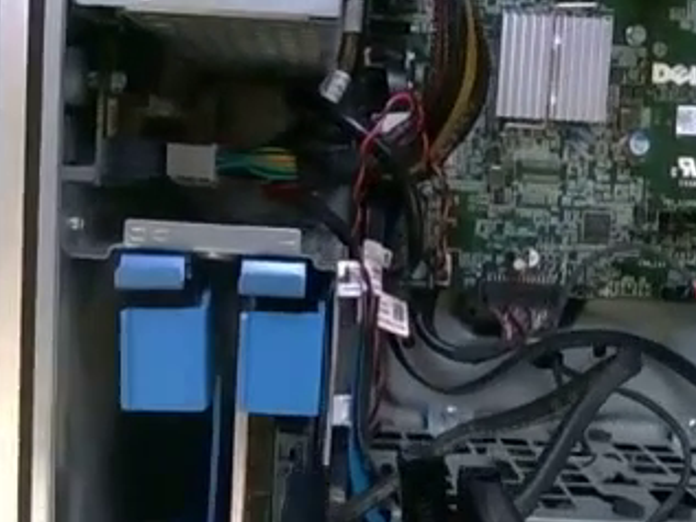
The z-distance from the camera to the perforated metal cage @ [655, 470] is thirty-four centimetres.
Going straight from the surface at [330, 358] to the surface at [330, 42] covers nine centimetres.
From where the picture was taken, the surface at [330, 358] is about twenty-three centimetres away.
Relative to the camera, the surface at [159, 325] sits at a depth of twenty-two centimetres.
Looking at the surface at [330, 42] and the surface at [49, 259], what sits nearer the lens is the surface at [49, 259].
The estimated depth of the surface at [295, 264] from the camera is twenty-two centimetres.
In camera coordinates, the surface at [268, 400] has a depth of twenty-two centimetres.
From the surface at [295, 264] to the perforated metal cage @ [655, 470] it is twenty centimetres.
